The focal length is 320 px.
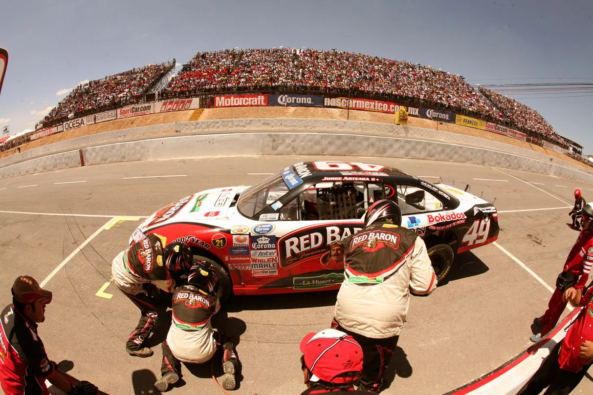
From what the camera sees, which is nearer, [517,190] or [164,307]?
[164,307]

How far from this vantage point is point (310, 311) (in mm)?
4297

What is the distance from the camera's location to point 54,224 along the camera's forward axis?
285 inches

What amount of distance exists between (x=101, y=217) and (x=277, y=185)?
5.26 m

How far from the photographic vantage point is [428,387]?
3232 mm

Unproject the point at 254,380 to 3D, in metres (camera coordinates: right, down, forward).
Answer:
(-0.43, 1.90, 3.32)

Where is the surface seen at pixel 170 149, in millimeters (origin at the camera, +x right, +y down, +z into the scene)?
(-5827, -2245, 14805)

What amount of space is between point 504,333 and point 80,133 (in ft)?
108

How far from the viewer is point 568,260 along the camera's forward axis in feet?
12.7

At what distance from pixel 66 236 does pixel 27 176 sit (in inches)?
485

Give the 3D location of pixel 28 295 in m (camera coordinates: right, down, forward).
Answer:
(-2.01, 0.73, 2.39)

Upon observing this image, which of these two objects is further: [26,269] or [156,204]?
[156,204]

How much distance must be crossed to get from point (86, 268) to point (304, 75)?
2941 centimetres

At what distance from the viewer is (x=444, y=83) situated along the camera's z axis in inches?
1484

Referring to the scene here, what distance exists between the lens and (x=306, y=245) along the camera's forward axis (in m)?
4.05

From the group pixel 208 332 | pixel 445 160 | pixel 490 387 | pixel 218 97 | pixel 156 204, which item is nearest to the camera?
pixel 490 387

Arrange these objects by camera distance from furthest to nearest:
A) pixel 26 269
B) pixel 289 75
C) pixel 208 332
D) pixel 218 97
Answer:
pixel 289 75 → pixel 218 97 → pixel 26 269 → pixel 208 332

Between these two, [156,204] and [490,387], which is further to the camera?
[156,204]

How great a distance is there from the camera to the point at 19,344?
2.34m

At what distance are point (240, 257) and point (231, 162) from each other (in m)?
10.3

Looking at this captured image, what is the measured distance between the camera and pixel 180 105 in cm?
2648

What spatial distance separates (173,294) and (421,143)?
15.4 metres

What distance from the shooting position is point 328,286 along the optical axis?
4254 mm
